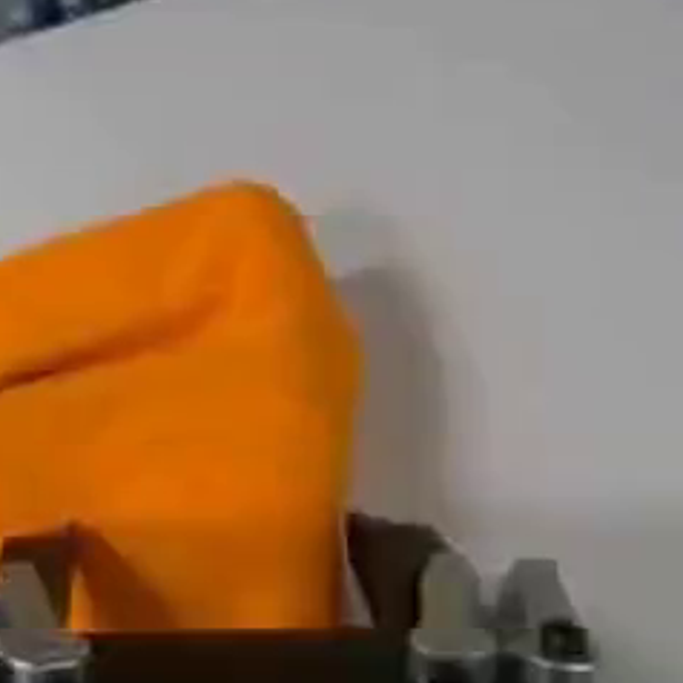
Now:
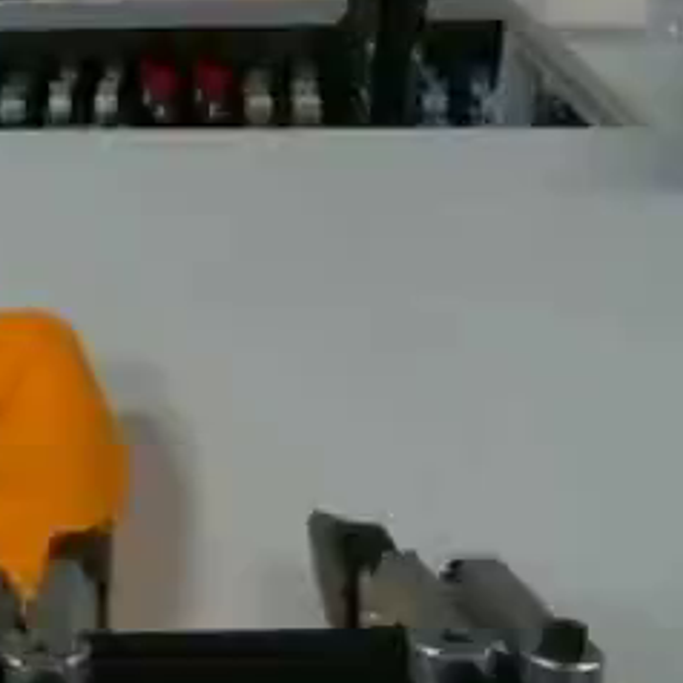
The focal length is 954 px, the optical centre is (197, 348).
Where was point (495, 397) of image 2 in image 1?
out of view
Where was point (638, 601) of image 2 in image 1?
out of view
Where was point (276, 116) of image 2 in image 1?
out of view
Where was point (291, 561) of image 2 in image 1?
out of view
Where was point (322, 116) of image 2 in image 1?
out of view
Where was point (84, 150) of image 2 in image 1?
out of view
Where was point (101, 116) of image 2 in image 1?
out of view
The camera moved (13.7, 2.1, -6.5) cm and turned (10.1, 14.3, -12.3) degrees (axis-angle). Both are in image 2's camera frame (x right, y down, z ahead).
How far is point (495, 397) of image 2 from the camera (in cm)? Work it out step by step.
In image 1: out of view, so can't triangulate
Depth ≈ 36.9 cm
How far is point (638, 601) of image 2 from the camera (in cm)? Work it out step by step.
In image 1: out of view, so can't triangulate
Depth ≈ 27.8 cm
